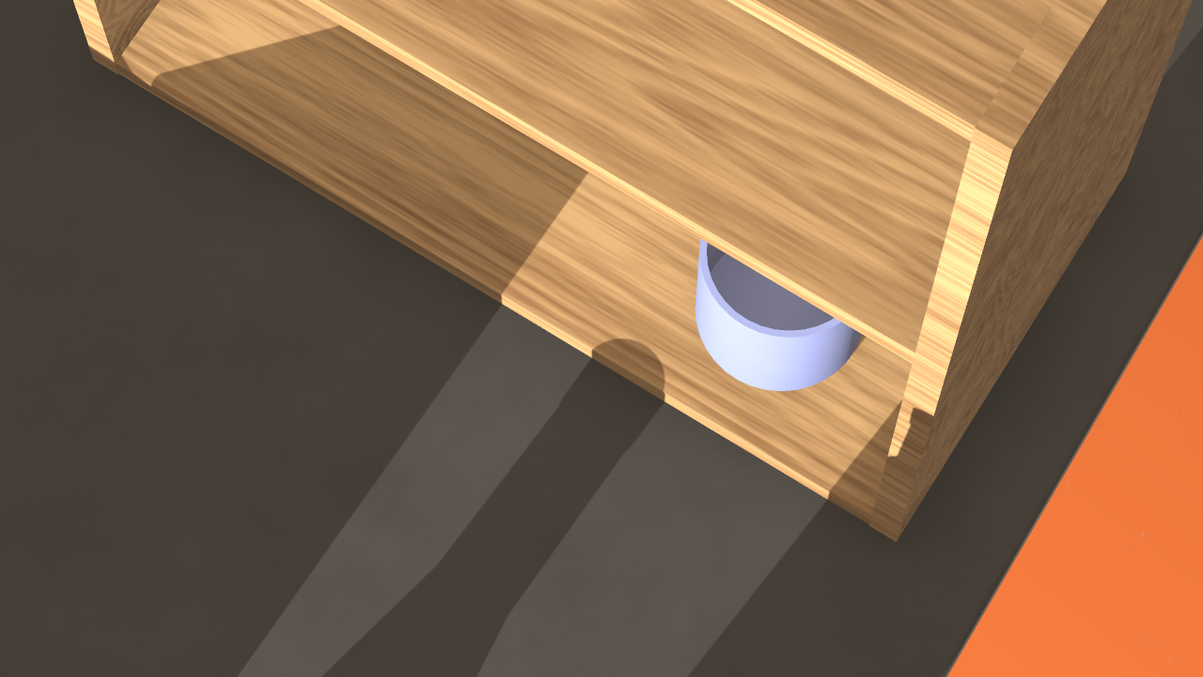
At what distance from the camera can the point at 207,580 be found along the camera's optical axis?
1.698 m

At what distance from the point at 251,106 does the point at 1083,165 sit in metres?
0.418

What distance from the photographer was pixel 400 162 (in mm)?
1739

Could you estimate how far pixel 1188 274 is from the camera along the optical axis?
2.695m

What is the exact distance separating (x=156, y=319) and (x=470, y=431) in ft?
0.488

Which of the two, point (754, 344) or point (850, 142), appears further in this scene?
point (754, 344)

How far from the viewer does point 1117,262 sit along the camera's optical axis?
5.709ft

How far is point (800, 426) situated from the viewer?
1704 mm

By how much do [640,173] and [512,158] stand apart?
10.54 inches

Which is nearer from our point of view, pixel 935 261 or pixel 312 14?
pixel 935 261

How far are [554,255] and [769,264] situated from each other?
10.72 inches

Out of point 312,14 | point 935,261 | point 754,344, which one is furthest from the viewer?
point 312,14

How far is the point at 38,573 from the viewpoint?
169.9 cm

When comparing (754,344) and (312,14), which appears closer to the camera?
(754,344)

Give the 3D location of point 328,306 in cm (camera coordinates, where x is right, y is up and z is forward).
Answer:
(-12.1, 1.4, 173.4)

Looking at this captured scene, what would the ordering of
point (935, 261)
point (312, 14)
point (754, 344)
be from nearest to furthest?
point (935, 261) < point (754, 344) < point (312, 14)

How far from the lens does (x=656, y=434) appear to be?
1.717m

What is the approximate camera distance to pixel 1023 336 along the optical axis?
68.02 inches

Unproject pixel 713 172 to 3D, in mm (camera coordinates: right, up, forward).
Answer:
(42, 63, 1479)

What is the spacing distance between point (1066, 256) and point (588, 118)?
0.981 ft

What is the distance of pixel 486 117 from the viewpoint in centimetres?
174.6

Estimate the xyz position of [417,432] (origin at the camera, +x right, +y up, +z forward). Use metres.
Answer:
(-0.081, -0.041, 1.717)

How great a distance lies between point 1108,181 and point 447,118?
11.62 inches
